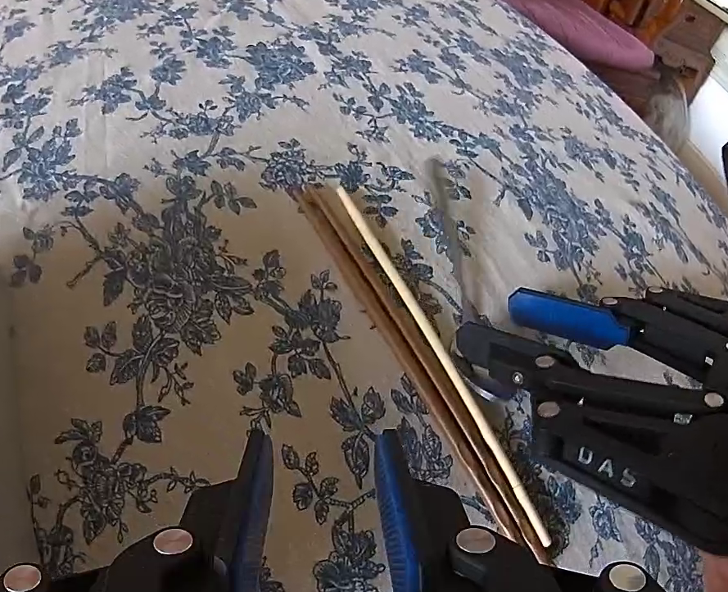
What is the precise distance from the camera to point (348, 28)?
0.386 meters

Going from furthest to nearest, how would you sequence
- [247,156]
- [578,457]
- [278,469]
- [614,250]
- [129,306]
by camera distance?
1. [614,250]
2. [247,156]
3. [129,306]
4. [278,469]
5. [578,457]

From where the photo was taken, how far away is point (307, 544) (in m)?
0.157

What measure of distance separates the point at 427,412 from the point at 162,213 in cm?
15.2

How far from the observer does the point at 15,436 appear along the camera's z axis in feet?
0.473

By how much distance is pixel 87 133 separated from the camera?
0.247m

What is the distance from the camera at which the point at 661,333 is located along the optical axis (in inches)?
6.99

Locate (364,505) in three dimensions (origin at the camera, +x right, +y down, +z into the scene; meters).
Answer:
(0.001, 0.075, 0.170)

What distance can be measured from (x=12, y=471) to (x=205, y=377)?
3.23 inches

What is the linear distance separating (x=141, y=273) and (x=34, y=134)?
0.132 meters

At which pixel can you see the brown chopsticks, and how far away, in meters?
(391, 336), 0.215 meters

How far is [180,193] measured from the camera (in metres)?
0.235

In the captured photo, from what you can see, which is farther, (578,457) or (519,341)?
(519,341)

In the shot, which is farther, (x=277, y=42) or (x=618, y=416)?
(x=277, y=42)

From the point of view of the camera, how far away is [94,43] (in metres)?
0.306

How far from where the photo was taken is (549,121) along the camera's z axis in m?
0.369

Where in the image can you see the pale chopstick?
(439, 350)

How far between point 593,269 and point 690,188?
21.8 cm

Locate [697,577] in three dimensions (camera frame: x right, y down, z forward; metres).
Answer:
(0.167, 0.133, 0.177)
